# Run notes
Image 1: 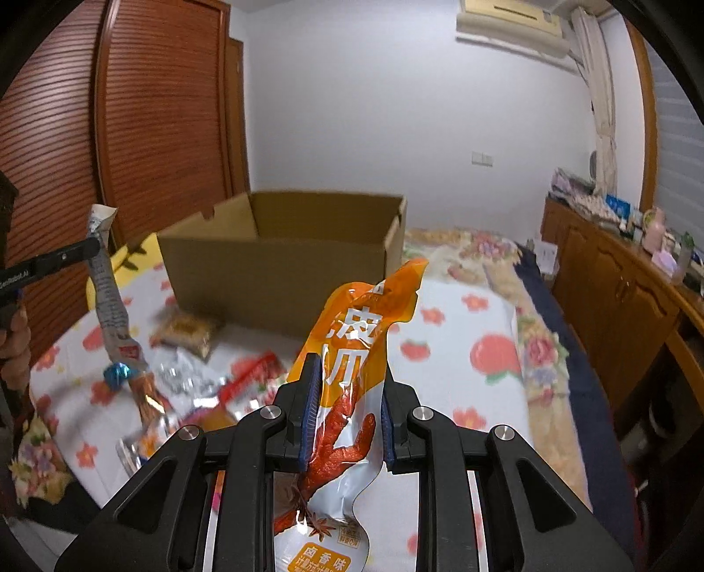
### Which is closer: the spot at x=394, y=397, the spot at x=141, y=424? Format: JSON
{"answer": "spot at x=394, y=397"}

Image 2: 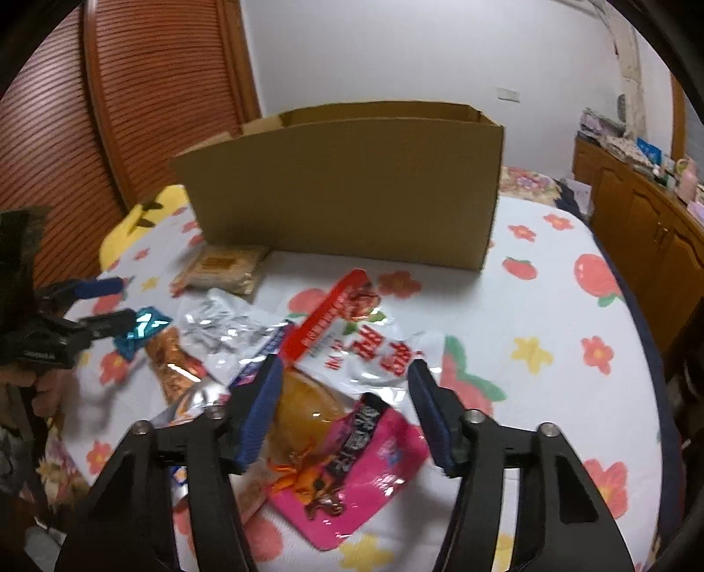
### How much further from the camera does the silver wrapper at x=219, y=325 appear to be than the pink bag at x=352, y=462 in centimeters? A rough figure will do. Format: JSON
{"answer_cm": 7}

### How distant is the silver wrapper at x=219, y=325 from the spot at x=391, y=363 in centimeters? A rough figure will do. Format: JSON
{"answer_cm": 12}

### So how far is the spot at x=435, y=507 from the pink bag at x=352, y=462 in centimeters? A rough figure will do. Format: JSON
{"answer_cm": 5}

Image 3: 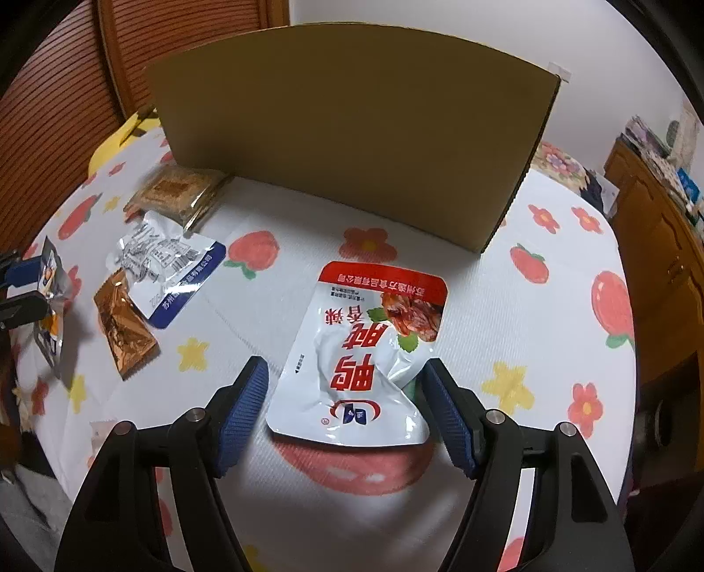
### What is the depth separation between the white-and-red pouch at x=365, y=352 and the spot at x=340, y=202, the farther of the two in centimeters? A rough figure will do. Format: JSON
{"answer_cm": 7}

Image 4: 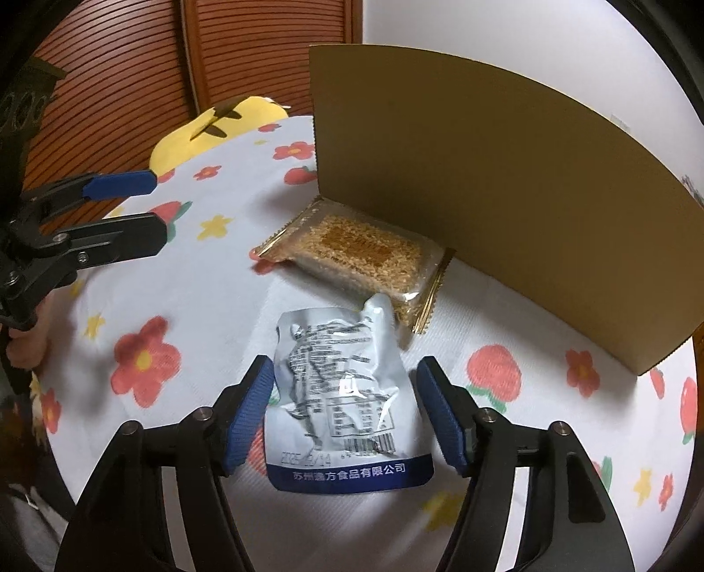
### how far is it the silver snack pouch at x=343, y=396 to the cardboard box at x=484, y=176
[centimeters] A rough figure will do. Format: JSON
{"answer_cm": 12}

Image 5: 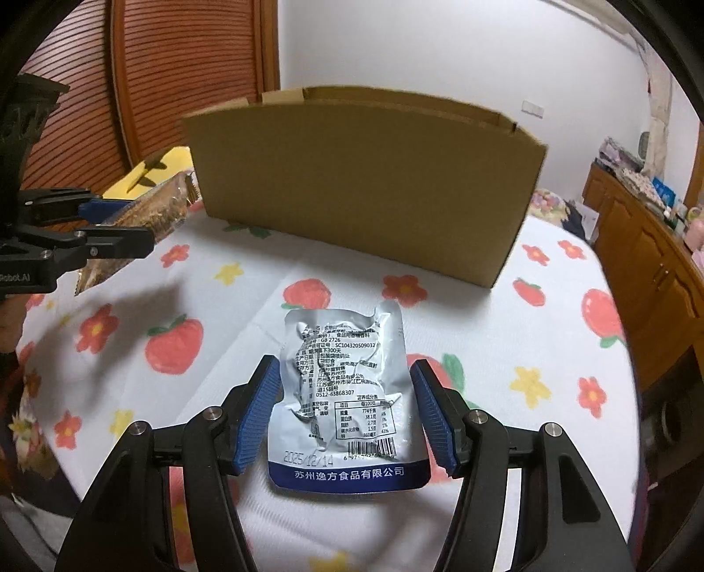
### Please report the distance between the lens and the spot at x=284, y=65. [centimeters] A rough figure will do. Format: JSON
{"answer_cm": 157}

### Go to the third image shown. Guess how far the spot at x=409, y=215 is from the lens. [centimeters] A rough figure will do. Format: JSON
{"answer_cm": 16}

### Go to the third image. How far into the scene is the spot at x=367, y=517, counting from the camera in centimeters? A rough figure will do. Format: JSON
{"answer_cm": 8}

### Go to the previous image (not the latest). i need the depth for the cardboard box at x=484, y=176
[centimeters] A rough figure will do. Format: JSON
{"answer_cm": 12}

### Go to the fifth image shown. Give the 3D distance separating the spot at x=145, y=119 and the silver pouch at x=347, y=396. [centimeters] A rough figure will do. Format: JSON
{"answer_cm": 93}

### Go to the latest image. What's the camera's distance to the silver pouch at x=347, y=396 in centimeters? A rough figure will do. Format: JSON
{"answer_cm": 10}

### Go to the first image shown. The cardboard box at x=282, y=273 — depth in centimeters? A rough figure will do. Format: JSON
{"answer_cm": 26}

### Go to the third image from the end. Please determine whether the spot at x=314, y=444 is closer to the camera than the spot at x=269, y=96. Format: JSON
{"answer": true}

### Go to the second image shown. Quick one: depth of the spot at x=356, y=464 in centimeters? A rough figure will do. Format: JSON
{"answer_cm": 11}

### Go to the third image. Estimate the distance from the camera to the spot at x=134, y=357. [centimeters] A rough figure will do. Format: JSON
{"answer_cm": 11}

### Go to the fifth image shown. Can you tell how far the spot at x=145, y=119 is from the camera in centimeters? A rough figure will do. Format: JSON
{"answer_cm": 53}

